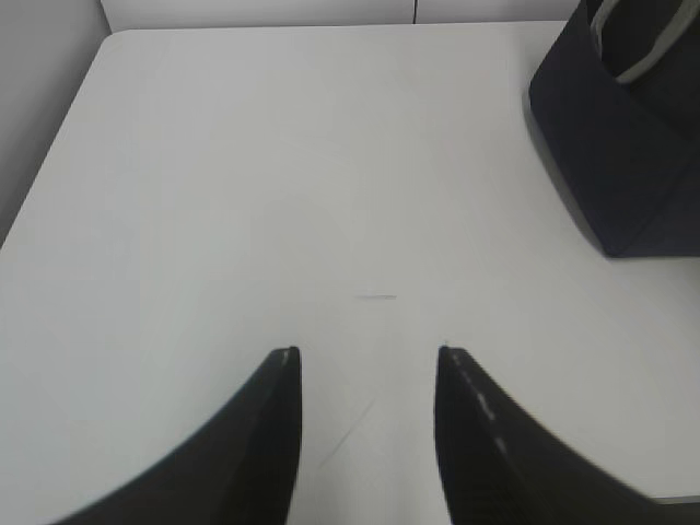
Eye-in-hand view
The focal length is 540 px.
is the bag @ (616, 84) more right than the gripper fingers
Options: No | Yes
Yes
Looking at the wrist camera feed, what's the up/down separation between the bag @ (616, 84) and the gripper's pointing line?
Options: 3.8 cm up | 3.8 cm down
3.8 cm up
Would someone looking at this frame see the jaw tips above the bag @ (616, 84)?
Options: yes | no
no
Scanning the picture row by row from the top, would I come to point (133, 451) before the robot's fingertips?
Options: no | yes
no
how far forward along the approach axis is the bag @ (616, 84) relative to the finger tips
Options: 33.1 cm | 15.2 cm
33.1 cm
